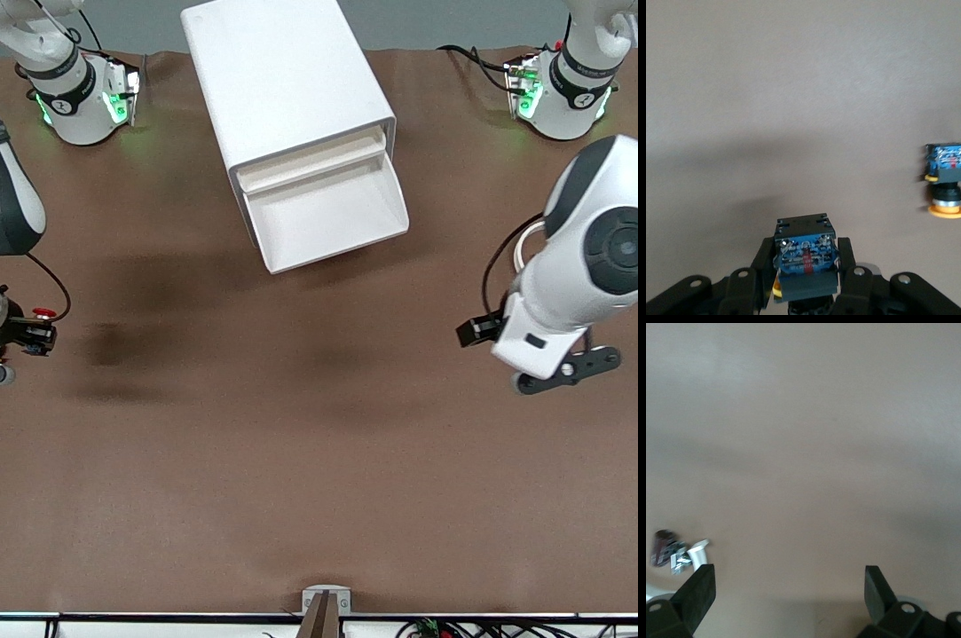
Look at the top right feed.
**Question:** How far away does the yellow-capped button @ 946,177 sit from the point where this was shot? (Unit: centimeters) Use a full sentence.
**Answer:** The camera sees the yellow-capped button @ 946,177 at a depth of 24.6 cm.

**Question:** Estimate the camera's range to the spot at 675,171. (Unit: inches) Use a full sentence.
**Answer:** The spot at 675,171 sits 11.2 in from the camera.

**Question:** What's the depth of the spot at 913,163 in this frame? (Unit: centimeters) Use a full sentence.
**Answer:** From the lens, the spot at 913,163 is about 27.4 cm away.

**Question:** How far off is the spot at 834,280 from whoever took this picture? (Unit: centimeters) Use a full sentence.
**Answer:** The camera sees the spot at 834,280 at a depth of 13.7 cm.

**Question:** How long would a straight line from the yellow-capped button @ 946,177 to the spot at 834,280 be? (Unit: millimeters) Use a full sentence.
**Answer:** The 3D distance between the yellow-capped button @ 946,177 and the spot at 834,280 comes to 175 mm.

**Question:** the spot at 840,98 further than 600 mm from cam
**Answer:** nope

